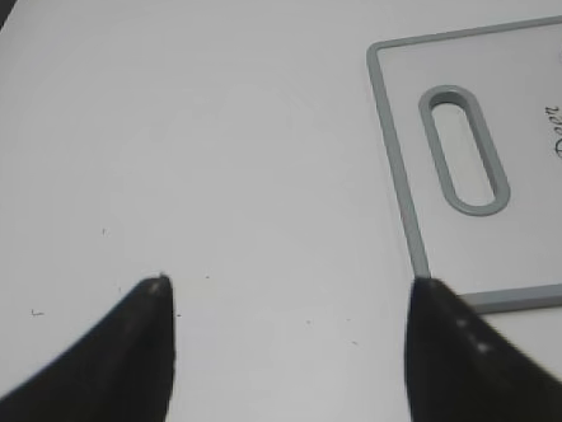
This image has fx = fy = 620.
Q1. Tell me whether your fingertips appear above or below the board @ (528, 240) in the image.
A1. below

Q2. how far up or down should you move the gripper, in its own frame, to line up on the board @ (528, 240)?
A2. 10.2 centimeters down

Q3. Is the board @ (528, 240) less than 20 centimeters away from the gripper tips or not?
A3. no

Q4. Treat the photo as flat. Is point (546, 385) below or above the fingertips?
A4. below

